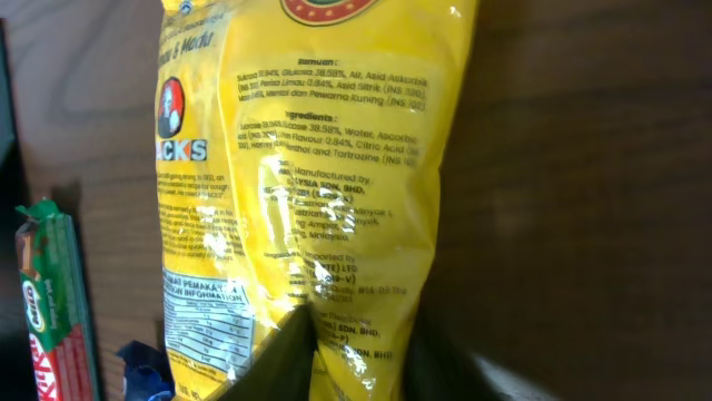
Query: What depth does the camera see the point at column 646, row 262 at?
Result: I'd say 0.073m.
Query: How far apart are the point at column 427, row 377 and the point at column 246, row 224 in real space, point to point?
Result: 0.048m or so.
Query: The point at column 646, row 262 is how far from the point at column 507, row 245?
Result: Somewhere around 0.027m.
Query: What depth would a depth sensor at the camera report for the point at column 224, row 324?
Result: Around 0.091m.
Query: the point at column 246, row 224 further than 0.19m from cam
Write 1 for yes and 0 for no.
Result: 0
